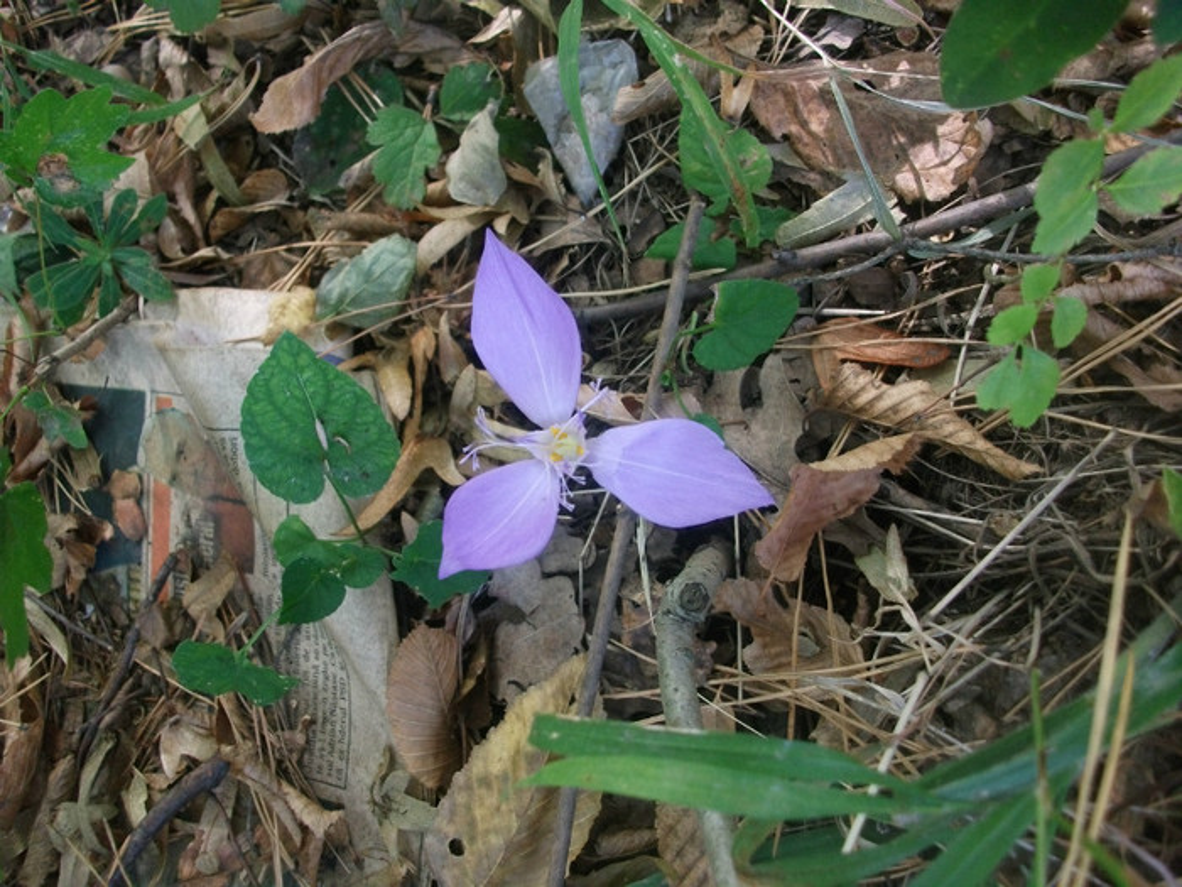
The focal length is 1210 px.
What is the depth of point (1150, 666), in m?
0.236
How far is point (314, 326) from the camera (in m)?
0.358
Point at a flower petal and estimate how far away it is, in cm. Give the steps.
Location: (525, 335)
Edge pixels: (485, 233), (559, 423)
Apparent size = sqrt((559 - 485)^2 + (423 - 233)^2) = 204 px
Actual size ≈ 4.9 cm
Distance = focal length * actual size / apparent size = 1210 * 4.9 / 204 = 29.1 cm
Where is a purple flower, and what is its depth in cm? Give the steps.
Location: (561, 448)
Edge pixels: (473, 340), (686, 526)
Apparent size = sqrt((686 - 473)^2 + (526 - 340)^2) = 283 px
Actual size ≈ 6.7 cm
Distance = focal length * actual size / apparent size = 1210 * 6.7 / 283 = 28.6 cm
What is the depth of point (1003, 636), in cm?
28.4
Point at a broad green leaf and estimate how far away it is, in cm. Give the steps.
Location: (718, 772)
Edge pixels: (532, 742), (954, 806)
Apparent size = sqrt((954 - 532)^2 + (806 - 742)^2) = 427 px
Actual size ≈ 8.3 cm
Distance = focal length * actual size / apparent size = 1210 * 8.3 / 427 = 23.5 cm
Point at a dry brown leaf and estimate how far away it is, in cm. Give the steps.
Location: (878, 124)
Edge pixels: (752, 95), (983, 151)
Apparent size = sqrt((983 - 752)^2 + (151 - 95)^2) = 238 px
Actual size ≈ 6.4 cm
Distance = focal length * actual size / apparent size = 1210 * 6.4 / 238 = 32.5 cm
